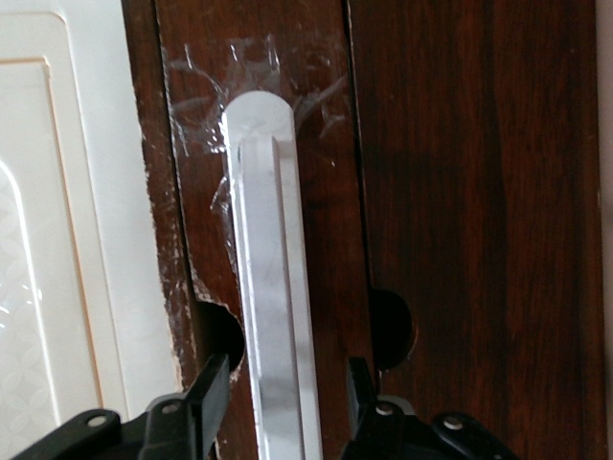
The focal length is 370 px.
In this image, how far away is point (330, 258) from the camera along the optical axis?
170mm

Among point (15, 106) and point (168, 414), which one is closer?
point (168, 414)

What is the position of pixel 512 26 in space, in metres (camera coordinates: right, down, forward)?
(0.090, -0.092, 0.163)

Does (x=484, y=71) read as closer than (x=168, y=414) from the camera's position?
No

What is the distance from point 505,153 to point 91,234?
0.195 metres

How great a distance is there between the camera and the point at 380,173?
0.167 metres

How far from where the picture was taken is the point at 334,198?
0.548ft

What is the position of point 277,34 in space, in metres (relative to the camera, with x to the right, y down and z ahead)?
(-0.014, -0.085, 0.158)

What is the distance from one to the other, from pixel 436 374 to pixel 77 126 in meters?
0.204

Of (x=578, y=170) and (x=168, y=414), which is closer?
(x=168, y=414)

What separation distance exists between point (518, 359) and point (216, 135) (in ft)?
0.581

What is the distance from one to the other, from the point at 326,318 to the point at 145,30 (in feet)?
0.485

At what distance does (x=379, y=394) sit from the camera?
0.179 meters

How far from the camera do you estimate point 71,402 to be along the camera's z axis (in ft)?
0.599

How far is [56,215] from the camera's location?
0.564ft

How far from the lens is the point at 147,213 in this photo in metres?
0.173

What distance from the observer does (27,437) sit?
18.4 centimetres

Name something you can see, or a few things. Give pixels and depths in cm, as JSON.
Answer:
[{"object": "cream panel", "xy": [56, 240], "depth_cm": 17.3}]
